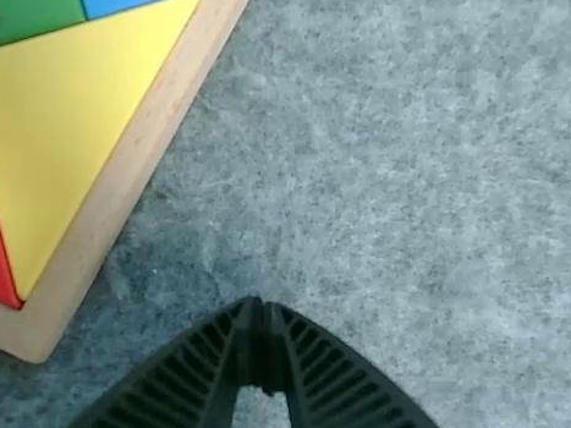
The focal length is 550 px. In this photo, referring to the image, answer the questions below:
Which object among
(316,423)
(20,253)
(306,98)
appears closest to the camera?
(316,423)

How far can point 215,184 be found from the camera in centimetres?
15.1

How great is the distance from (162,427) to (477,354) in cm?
8.8

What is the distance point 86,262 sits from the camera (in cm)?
13.7

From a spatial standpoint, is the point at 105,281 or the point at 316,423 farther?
the point at 105,281

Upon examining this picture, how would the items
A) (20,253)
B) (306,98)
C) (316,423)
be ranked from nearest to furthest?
(316,423), (20,253), (306,98)

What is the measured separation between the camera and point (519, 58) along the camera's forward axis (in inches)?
6.37

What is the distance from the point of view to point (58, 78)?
147 millimetres

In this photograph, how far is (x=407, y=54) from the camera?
16.1 cm

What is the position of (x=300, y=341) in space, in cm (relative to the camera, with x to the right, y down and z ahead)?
(0.3, 2.5, 11.0)

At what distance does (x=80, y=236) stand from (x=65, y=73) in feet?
0.14

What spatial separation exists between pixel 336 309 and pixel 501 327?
1.70 inches

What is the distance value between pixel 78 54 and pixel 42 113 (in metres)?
0.02

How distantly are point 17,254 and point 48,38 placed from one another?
5.9 cm

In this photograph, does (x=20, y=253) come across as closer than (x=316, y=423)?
No

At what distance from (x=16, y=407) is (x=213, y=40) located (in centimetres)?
10.6

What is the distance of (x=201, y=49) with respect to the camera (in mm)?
151

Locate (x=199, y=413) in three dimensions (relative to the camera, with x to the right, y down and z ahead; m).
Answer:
(-0.014, 0.032, 0.090)

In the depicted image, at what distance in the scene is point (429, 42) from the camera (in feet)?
0.53

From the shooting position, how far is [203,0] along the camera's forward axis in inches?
6.08

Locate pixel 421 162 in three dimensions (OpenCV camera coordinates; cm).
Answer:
(3.8, -1.5, 15.4)

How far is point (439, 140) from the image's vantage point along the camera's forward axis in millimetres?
155
